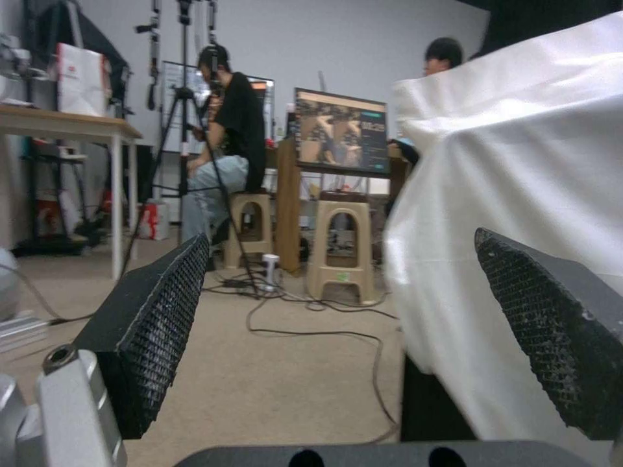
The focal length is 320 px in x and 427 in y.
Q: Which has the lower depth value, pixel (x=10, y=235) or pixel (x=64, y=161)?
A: pixel (x=10, y=235)
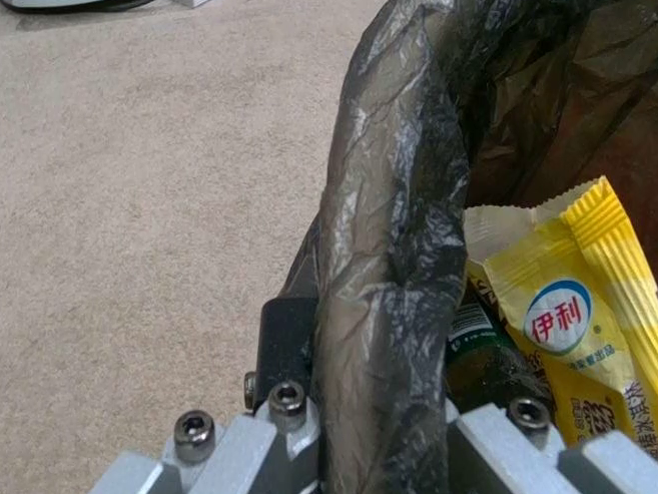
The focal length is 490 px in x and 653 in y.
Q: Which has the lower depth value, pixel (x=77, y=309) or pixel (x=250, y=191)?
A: pixel (x=77, y=309)
